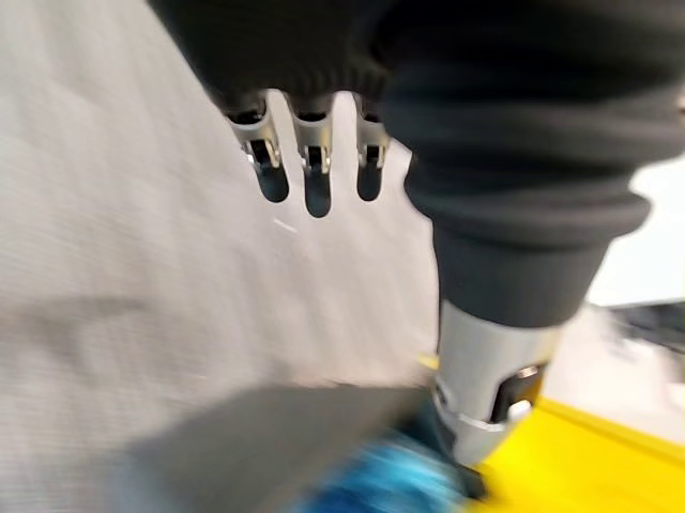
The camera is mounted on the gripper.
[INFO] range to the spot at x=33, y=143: 41.4 centimetres
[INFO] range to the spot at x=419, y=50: 5.8 centimetres
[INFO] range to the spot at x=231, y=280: 56.2 centimetres
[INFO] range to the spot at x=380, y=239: 87.2 centimetres
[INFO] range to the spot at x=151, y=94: 53.2 centimetres
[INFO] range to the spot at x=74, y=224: 42.8 centimetres
